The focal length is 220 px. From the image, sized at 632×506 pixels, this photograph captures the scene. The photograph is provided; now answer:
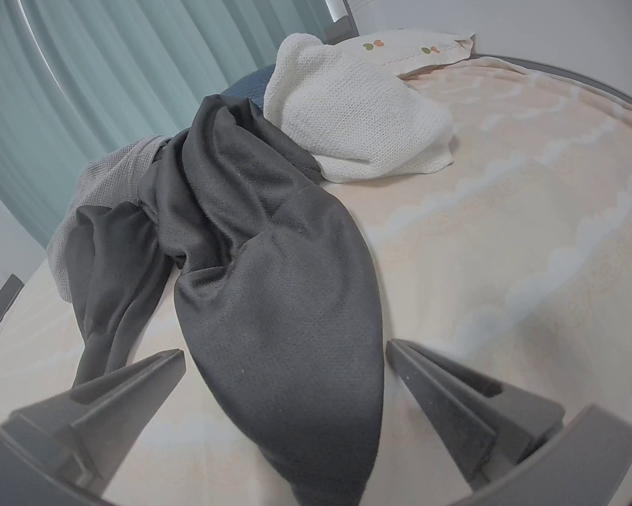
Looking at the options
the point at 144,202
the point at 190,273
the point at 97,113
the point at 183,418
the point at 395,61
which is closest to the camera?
the point at 183,418

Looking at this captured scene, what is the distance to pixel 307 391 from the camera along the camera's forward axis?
0.074 meters

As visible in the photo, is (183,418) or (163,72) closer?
(183,418)

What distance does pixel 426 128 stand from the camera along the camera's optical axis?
0.449 ft

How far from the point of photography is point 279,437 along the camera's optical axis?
6.5 centimetres

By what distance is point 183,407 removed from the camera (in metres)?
0.086

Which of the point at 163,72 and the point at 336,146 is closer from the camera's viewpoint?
the point at 336,146

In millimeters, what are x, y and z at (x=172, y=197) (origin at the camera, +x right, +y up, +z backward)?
(-100, 39, -132)

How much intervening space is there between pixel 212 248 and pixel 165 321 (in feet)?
0.214

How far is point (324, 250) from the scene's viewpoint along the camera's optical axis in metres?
0.115

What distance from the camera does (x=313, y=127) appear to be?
0.492 ft

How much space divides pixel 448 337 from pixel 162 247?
167 mm

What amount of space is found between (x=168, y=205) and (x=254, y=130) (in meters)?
0.088

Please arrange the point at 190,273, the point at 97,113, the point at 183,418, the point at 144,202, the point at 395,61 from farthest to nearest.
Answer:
1. the point at 97,113
2. the point at 395,61
3. the point at 144,202
4. the point at 190,273
5. the point at 183,418

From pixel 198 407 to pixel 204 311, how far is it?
1.94 inches

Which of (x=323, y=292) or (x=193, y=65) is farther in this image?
(x=193, y=65)

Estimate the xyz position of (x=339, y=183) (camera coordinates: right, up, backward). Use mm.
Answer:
(20, 57, -180)

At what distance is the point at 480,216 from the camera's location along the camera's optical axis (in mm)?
112

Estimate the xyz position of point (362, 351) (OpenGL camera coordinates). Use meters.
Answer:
(0.018, -0.037, -0.080)

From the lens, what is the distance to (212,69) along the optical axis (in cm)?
91.3

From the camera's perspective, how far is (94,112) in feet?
2.648

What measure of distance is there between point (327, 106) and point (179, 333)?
0.183 m

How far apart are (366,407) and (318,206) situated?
0.104 metres
